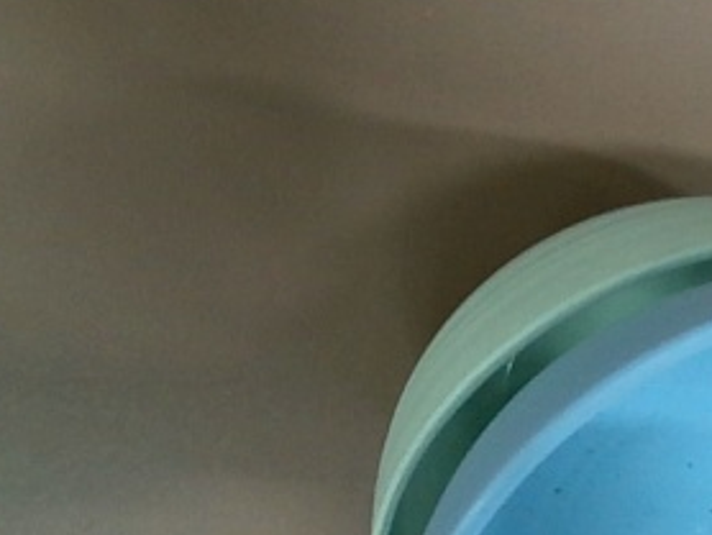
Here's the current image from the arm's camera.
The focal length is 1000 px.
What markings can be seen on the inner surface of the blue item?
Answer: There are a few small dark specks on it.
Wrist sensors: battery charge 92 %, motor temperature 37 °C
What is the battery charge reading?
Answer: 92 %
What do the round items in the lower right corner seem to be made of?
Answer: Probably plastic
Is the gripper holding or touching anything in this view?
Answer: No gripper is visible
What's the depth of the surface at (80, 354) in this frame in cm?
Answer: about 21.8 centimeters
